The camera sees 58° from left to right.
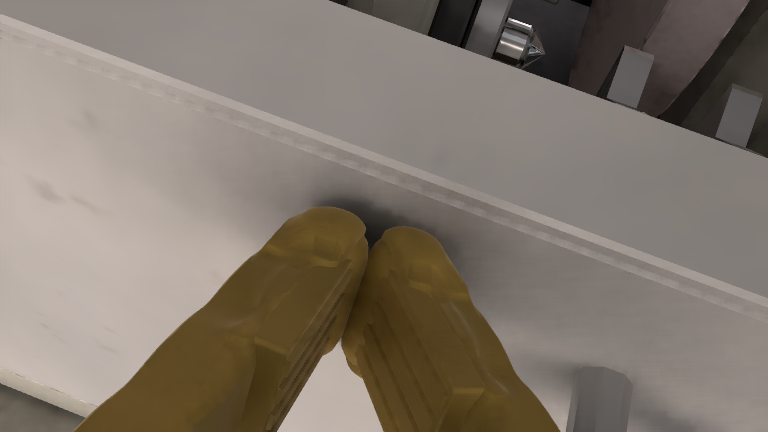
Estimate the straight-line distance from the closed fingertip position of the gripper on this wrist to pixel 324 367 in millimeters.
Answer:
67

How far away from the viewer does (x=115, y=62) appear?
0.389 feet

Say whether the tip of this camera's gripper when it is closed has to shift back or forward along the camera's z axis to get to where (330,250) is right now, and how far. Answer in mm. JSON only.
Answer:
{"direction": "back", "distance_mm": 20}

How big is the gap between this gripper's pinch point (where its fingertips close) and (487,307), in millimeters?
28

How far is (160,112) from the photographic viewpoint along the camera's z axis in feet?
0.41

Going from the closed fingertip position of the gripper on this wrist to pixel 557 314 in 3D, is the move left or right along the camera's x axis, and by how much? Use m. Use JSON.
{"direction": "right", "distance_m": 0.040}

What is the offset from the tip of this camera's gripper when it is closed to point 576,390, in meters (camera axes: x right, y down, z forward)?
(0.046, 0.025, 0.010)

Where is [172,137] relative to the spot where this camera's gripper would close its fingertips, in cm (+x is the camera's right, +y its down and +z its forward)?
(-3.4, -2.7, -0.5)

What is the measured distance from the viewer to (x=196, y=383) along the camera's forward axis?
8.5cm

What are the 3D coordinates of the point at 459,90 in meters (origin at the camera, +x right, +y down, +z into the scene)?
(0.014, -0.023, 0.127)

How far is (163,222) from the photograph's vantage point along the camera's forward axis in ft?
0.52

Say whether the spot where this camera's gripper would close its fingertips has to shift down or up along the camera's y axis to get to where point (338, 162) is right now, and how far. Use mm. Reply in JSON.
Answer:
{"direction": "up", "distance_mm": 21}

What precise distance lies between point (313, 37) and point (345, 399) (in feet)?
0.39

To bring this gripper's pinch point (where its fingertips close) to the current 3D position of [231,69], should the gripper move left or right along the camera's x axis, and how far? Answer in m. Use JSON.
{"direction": "left", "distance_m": 0.021}

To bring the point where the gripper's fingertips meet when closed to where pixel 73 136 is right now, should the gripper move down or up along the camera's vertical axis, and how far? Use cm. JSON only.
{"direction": "up", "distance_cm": 2.8}

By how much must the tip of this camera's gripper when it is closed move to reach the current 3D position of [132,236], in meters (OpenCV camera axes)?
(-0.056, -0.007, 0.033)

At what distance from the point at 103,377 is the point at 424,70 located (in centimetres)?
21.3

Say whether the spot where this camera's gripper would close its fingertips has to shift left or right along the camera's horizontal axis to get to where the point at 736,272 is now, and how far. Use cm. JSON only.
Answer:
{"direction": "right", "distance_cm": 6.4}

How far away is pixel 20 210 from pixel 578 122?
140 millimetres

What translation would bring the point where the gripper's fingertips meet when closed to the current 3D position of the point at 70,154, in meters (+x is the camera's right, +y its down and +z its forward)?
(-0.061, -0.025, 0.012)
